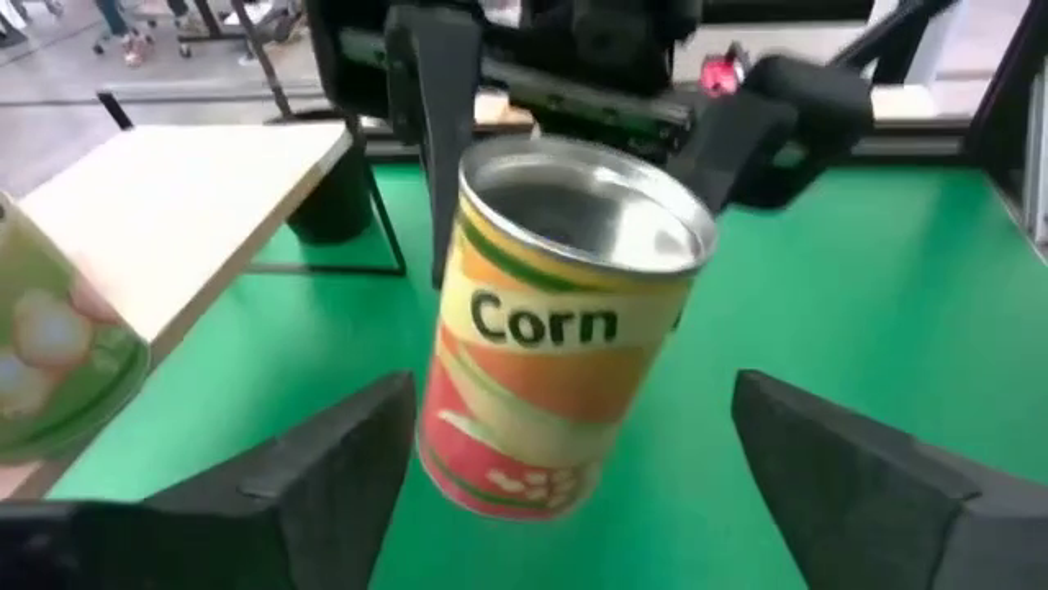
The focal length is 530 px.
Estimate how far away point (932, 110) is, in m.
0.582
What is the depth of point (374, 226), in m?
0.536
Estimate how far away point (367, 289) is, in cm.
46.8
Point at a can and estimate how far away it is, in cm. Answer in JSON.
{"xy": [583, 235], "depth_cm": 11.5}
